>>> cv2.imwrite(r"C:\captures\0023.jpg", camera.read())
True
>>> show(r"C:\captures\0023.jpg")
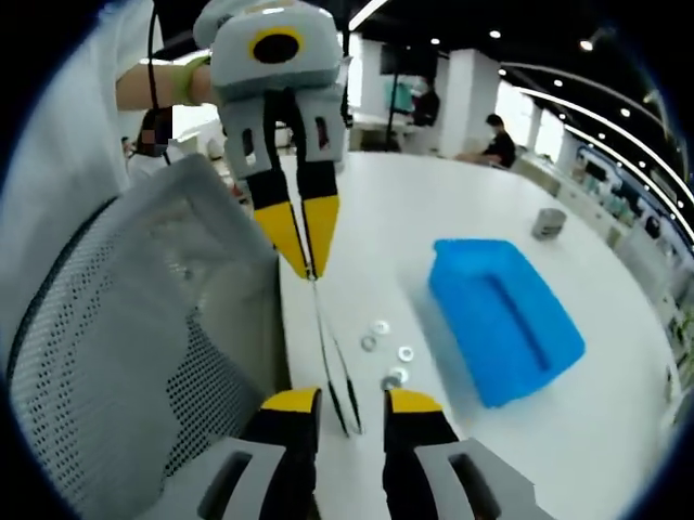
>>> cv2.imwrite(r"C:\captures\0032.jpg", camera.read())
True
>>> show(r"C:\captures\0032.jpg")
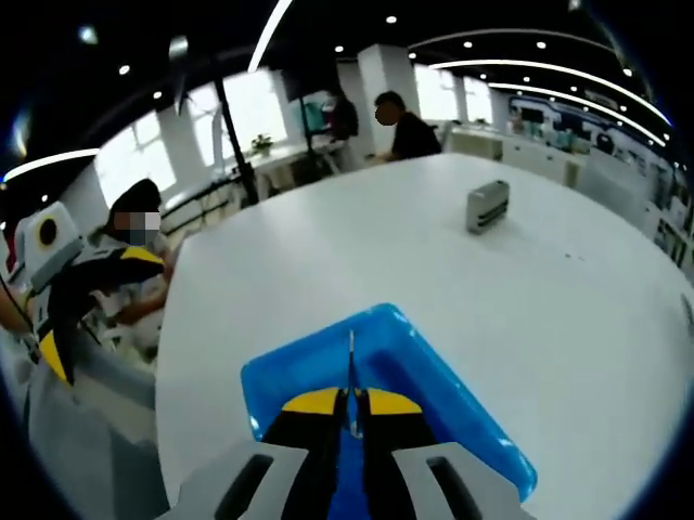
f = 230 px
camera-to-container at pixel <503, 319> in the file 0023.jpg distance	213 millimeters.
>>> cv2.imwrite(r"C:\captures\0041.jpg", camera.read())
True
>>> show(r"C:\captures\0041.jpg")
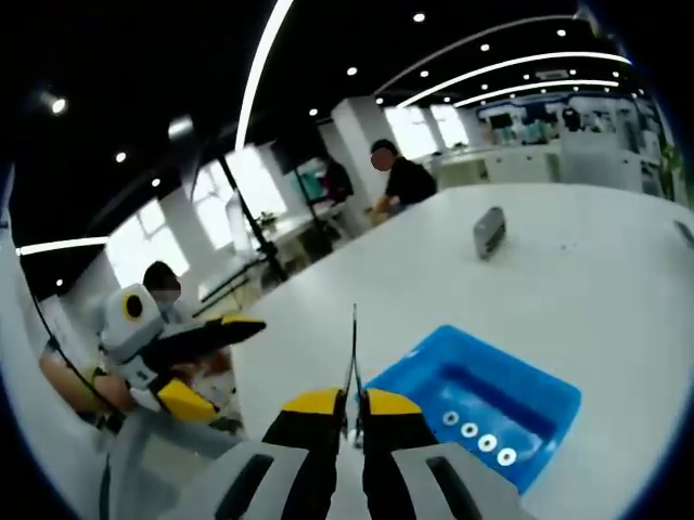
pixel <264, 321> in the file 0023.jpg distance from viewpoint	226 millimeters.
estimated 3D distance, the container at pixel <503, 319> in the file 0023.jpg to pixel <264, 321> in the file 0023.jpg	262 millimeters.
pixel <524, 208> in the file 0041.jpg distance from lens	513 millimeters.
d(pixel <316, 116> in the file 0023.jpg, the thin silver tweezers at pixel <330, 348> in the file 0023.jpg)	173 millimeters.
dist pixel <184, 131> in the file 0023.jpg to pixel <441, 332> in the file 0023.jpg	4694 millimeters.
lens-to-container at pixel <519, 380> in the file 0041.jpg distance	144 millimeters.
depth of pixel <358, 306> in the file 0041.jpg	442 millimeters.
